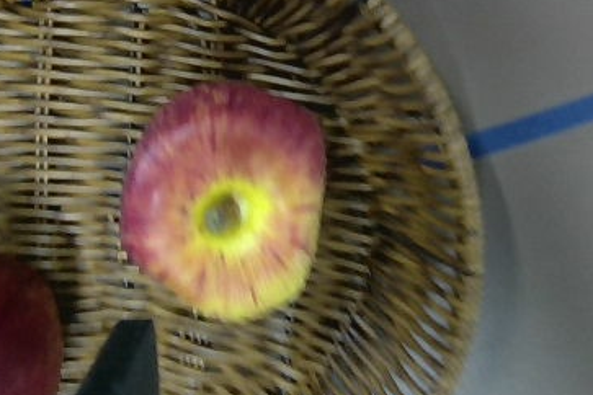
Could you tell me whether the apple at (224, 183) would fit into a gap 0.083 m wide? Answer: yes
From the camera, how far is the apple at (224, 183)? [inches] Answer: 8.3
